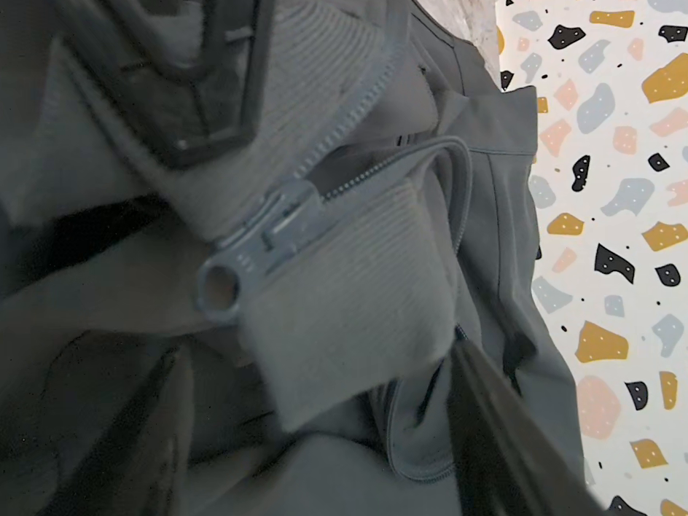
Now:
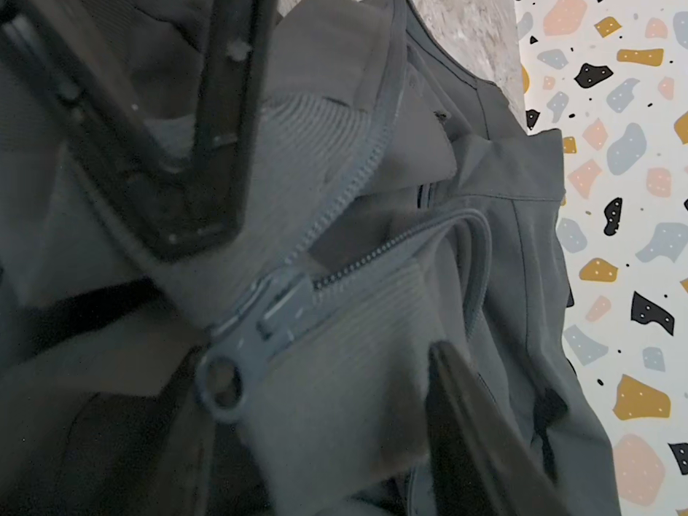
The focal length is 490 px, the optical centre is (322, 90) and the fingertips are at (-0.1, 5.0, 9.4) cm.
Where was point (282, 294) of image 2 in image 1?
[291, 209]
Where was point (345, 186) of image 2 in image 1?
[359, 101]
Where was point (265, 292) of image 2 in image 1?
[273, 206]
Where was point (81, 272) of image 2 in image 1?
[78, 185]
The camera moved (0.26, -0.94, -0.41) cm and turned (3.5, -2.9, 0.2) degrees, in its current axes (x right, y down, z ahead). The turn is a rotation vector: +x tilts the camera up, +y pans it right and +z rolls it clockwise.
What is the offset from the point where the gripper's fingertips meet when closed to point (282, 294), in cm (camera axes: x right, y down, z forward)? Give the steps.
Match in image 1: (291, 209)
Lens distortion: small, but non-square pixels can throw off triangulation
Depth ≈ 9.1 cm
Right of the camera ≈ -0.7 cm
Down from the camera ≈ 3.5 cm
Offset = (right, down, depth) - fingertips = (-0.7, 3.5, 9.1) - (-0.1, 5.0, 9.4) = (-0.6, -1.5, -0.3) cm
Between the fingers? maybe
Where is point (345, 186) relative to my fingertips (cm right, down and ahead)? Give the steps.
Match in image 1: (359, 101)
Lens distortion: small, but non-square pixels can throw off triangulation
Depth ≈ 9.9 cm
Right of the camera ≈ 0.4 cm
Down from the camera ≈ 1.8 cm
Offset = (right, down, depth) - fingertips = (0.4, 1.8, 9.9) - (-0.1, 5.0, 9.4) = (0.5, -3.2, 0.5) cm
Between the fingers? no
